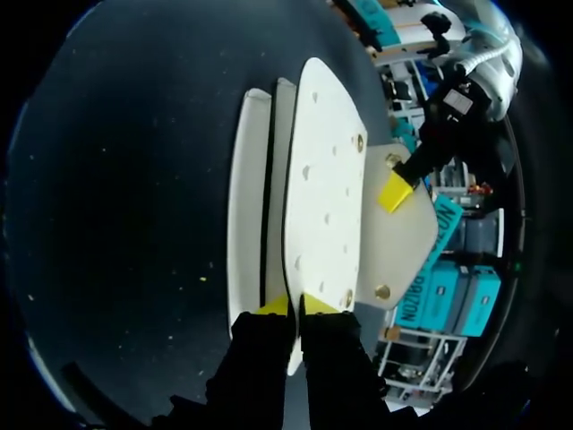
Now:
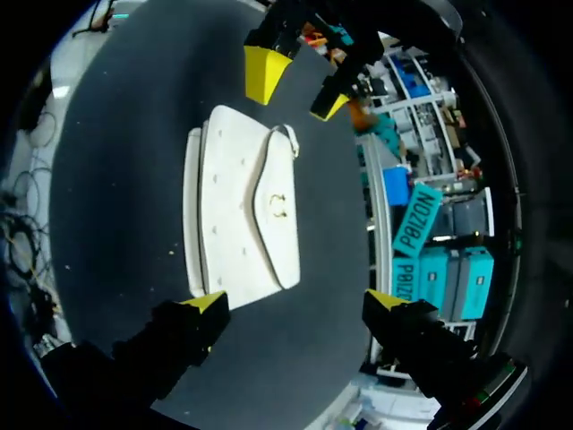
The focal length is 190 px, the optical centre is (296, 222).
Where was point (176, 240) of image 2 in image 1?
[213, 258]
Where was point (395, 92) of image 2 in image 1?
[416, 98]
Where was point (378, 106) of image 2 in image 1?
[397, 109]
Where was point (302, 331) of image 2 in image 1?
hidden
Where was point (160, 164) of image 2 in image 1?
[197, 131]
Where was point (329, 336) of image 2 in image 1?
hidden
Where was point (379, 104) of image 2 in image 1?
[398, 108]
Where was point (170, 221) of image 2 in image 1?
[206, 229]
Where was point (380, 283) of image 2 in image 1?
hidden
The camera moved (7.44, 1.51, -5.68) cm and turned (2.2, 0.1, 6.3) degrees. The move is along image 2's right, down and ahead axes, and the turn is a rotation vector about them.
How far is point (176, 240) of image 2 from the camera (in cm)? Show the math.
In image 1: (213, 258)
Lens distortion: too large to triangulate
Depth by eye ≈ 16.7 cm
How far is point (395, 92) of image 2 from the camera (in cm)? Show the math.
In image 1: (416, 98)
Lens distortion: too large to triangulate
Depth by eye ≈ 217.6 cm
